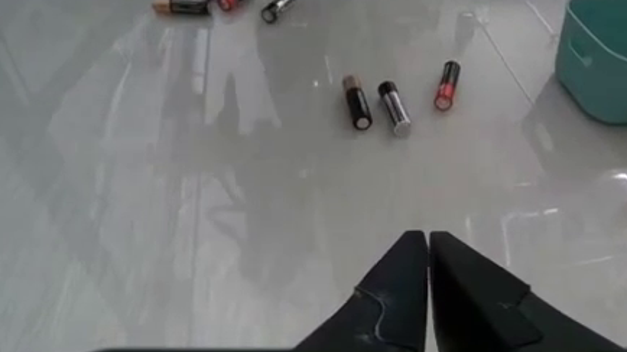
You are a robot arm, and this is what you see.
would 50 cm of forward travel leave the gripper short of the red-capped battery at (444,97)
Answer yes or no.
Answer:
No.
To center the gripper on the red-capped battery at (444,97), go left or right?
Answer:
Right.
